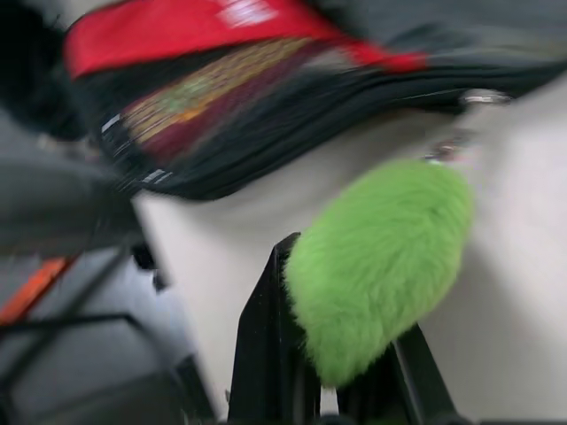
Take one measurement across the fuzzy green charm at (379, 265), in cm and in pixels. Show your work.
Real span ~ 2.8 cm
Edges: (327, 209), (424, 314)
Span in the image = sqrt((424 - 327)**2 + (314 - 209)**2) = 143 px
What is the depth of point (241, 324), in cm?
6.4
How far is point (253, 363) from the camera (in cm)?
5.6
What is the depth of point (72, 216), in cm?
33.8
